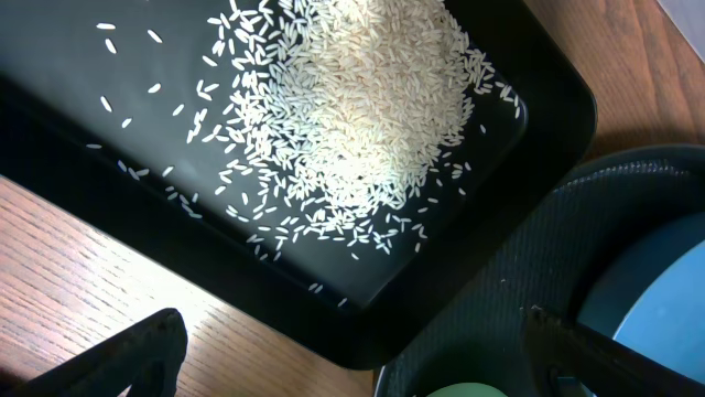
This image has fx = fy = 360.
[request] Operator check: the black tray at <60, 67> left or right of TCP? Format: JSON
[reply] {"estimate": "left"}
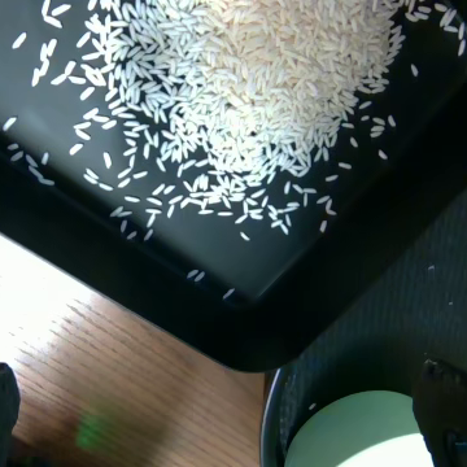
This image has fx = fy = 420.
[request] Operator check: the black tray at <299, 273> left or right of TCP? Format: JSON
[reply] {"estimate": "right"}
